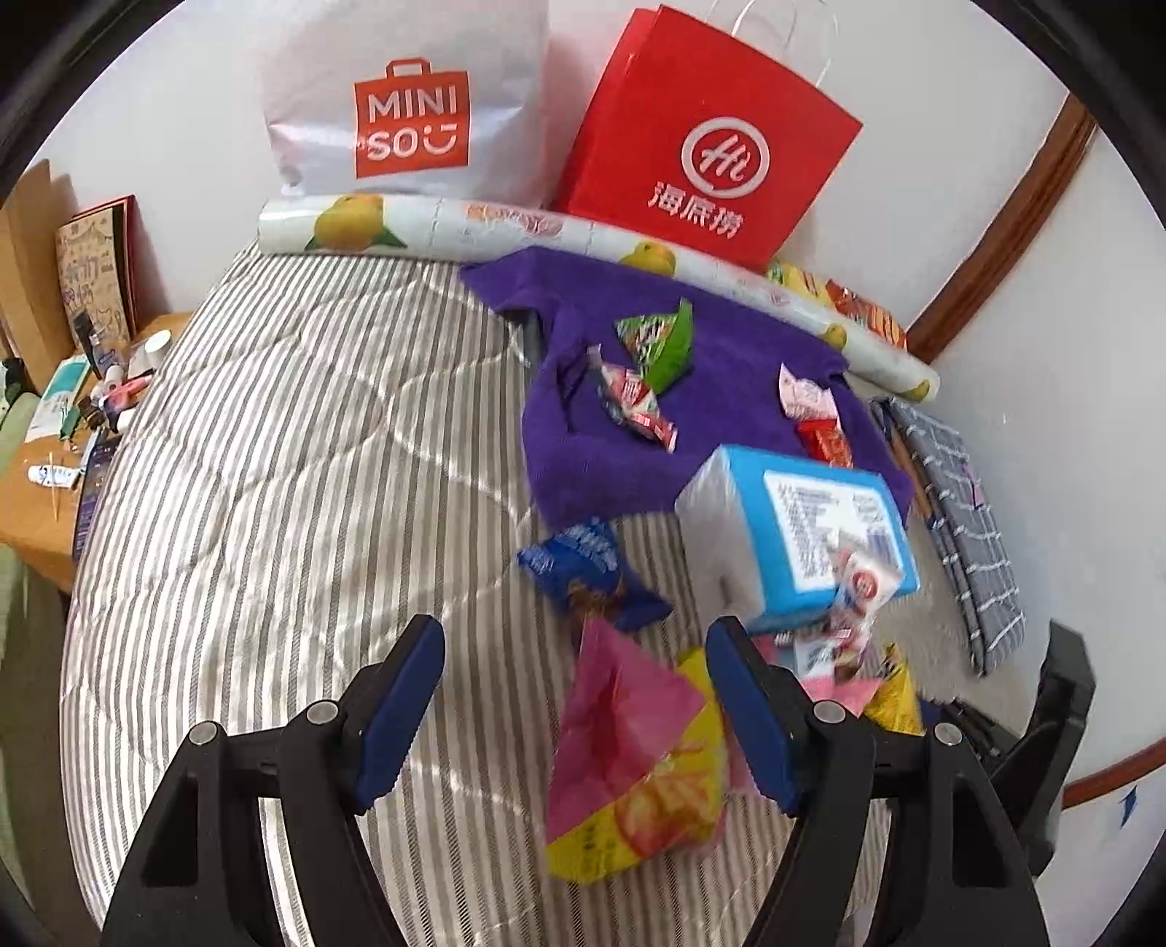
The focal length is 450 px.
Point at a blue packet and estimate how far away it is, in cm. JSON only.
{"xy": [583, 568], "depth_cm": 20.4}
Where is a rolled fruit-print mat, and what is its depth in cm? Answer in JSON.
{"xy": [510, 226], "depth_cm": 29.2}
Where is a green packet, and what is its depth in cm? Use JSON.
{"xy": [656, 339], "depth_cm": 28.0}
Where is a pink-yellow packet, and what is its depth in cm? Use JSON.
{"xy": [634, 757], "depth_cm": 12.7}
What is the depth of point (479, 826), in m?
0.144
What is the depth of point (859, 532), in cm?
22.1
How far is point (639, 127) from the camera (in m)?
0.270
